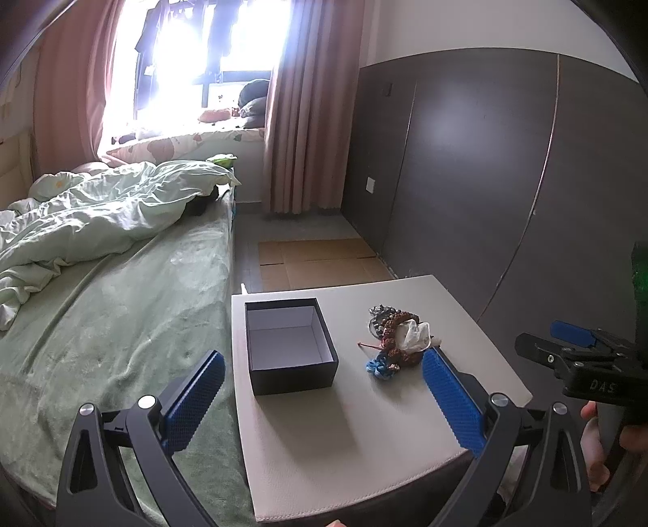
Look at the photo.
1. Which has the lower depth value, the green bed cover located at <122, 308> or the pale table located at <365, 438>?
Looks like the pale table.
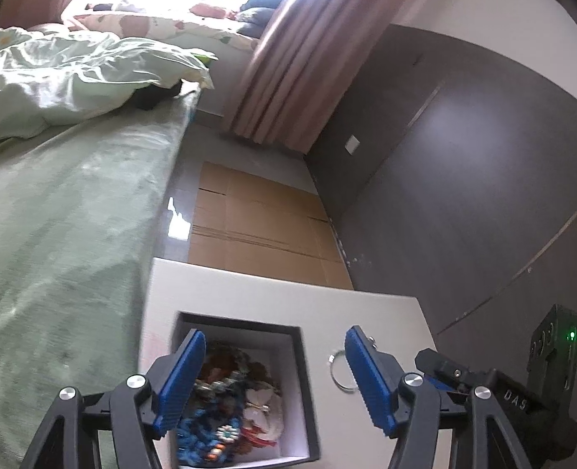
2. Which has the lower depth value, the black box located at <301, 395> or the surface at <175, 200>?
Looks like the black box located at <301, 395>.
